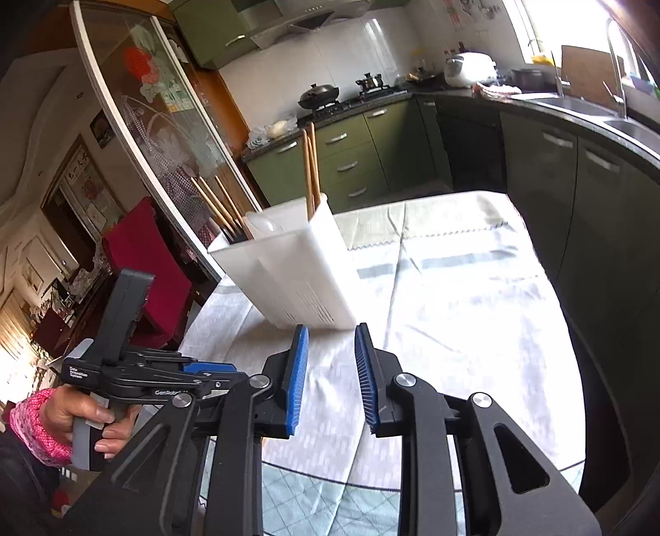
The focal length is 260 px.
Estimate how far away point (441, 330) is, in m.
0.258
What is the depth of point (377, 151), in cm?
161.8
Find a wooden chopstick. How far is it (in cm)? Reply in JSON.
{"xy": [232, 233], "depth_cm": 29.8}
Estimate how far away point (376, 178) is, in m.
1.759
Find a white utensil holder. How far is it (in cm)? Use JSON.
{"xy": [296, 272], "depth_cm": 25.3}
